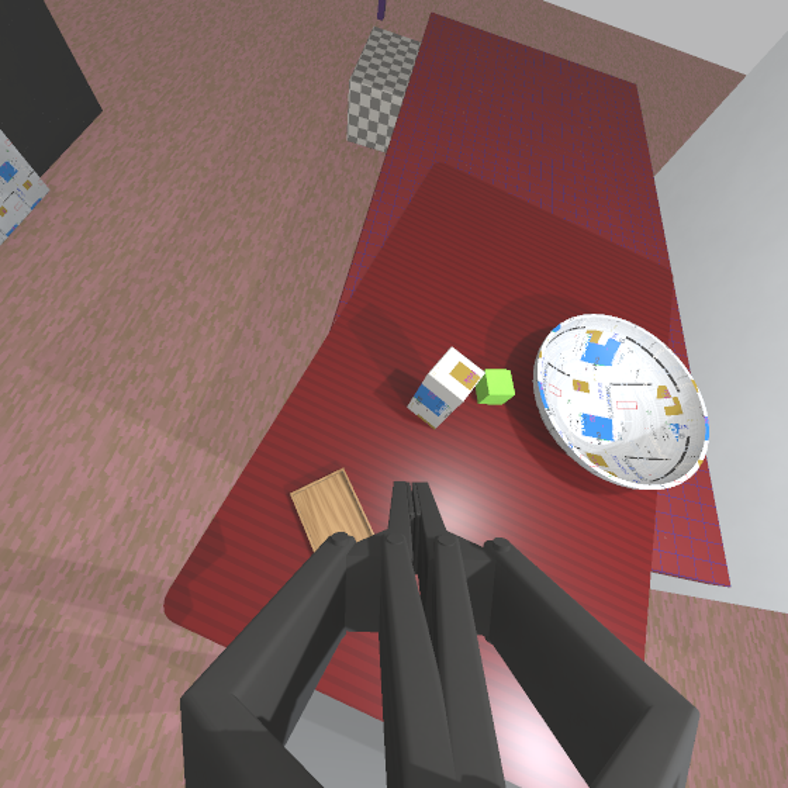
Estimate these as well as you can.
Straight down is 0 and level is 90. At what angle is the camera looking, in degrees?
24 deg
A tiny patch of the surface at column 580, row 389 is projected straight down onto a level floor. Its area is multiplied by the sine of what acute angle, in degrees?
90 deg
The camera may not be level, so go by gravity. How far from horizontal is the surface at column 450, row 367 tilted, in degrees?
0 deg
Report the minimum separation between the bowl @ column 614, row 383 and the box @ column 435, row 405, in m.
0.077 m
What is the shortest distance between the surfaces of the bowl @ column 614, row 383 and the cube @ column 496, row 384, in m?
0.020 m
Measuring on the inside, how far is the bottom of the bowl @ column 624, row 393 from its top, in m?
0.053 m
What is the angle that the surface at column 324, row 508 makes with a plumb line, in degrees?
90 deg
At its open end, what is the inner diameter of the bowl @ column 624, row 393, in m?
0.199 m
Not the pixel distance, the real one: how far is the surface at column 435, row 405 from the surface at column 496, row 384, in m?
0.088 m
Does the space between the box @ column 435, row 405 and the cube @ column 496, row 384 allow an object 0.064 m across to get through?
no
